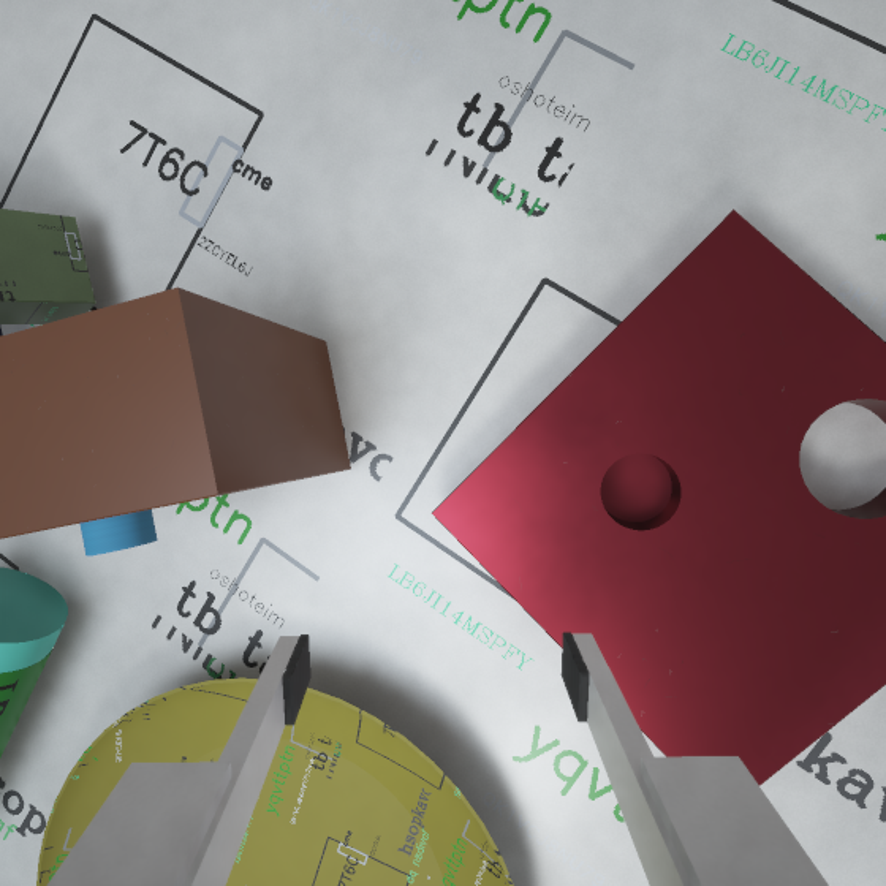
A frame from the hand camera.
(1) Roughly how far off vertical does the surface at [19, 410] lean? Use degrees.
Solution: 90
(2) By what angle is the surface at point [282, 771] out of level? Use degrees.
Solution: 0
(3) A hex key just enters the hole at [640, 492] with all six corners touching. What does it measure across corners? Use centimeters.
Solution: 2.8
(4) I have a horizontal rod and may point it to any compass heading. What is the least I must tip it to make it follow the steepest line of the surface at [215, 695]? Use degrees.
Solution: 36
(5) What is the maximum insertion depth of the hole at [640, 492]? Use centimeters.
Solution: 1.9
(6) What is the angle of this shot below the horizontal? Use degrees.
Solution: 79
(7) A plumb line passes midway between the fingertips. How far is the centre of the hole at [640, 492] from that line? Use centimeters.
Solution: 5.9
